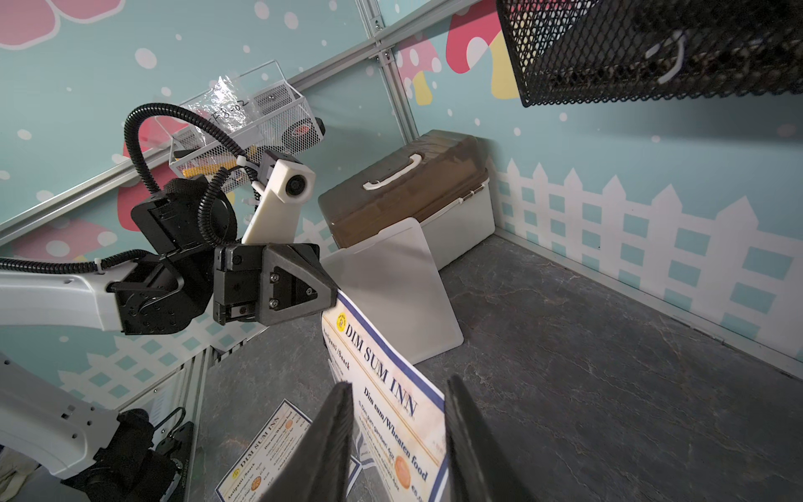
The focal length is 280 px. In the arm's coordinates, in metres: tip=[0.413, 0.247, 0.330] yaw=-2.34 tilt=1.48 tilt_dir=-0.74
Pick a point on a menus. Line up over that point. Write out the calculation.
Menus: pixel (397, 400)
Spot straight below the gripper: (427, 454)
Gap right in the image ≈ -0.013 m
Gap up in the image ≈ 0.024 m
Image right, in the arm's axes = (cos(yaw), sin(yaw)) = (cos(-2.34), sin(-2.34)) = (-0.696, -0.718)
Image up, in the arm's axes = (-sin(yaw), cos(yaw)) = (0.718, -0.696)
Move = gap right × image right + gap up × image up = -0.013 × (-0.696, -0.718) + 0.024 × (0.718, -0.696) = (0.026, -0.007) m
New position = tip + move = (0.413, 0.247) + (0.026, -0.007) = (0.439, 0.240) m
Length of the move = √(0.026² + (-0.007)²) = 0.027 m
Lined up before moving (within 0.02 m)? 0.027 ≥ 0.02, so no
